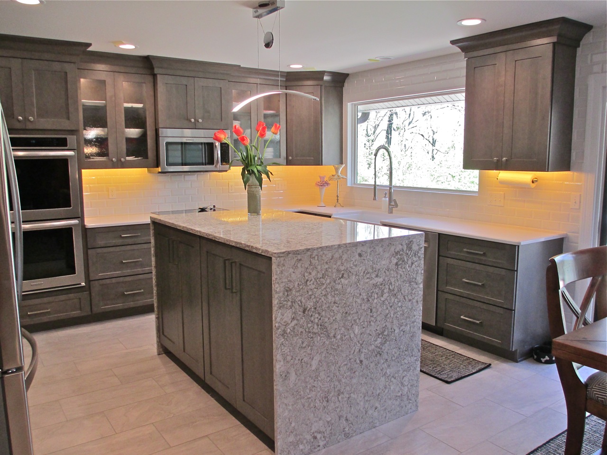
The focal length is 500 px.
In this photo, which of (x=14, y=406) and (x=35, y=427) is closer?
(x=14, y=406)

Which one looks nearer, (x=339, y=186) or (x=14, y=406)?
(x=14, y=406)

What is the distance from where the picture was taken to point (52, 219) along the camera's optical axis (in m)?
4.07

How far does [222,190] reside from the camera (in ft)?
18.1

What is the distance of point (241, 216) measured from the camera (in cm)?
352

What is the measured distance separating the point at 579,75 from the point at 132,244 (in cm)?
381

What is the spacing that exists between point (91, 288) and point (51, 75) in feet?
5.87

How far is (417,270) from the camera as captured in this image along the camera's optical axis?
2693 millimetres

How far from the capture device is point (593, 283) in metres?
2.18

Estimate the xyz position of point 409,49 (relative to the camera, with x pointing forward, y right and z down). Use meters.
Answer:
(4.23, 0.90, -1.51)

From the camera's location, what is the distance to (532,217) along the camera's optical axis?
155 inches

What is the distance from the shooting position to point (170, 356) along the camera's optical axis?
366cm

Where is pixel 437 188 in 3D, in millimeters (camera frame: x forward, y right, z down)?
(4777, 1282, -374)

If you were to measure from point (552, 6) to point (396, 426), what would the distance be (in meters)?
2.63

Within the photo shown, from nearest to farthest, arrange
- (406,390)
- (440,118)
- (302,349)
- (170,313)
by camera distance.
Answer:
(302,349) < (406,390) < (170,313) < (440,118)

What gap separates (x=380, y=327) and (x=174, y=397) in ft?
4.46

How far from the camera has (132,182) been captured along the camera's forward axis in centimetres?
497

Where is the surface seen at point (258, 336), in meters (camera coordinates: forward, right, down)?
(2.38, -0.22, 0.52)

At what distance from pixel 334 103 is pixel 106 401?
3.85m

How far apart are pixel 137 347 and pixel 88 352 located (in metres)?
0.35

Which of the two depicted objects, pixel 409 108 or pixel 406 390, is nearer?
pixel 406 390

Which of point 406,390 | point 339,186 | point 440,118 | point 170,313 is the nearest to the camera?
point 406,390

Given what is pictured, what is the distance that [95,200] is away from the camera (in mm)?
4793
